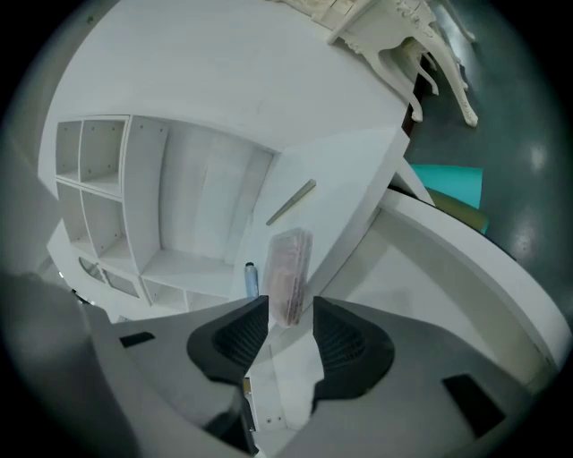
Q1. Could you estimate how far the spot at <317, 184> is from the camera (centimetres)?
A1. About 12.6 centimetres from the camera.

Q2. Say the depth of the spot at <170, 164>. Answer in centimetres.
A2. The depth is 47.9 centimetres.

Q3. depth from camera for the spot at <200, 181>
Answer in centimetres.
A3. I'd estimate 55.7 centimetres.

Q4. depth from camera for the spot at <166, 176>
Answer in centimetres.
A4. Around 49.9 centimetres.

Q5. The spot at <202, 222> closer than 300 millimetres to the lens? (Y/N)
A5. N

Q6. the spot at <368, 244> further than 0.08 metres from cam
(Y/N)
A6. Y

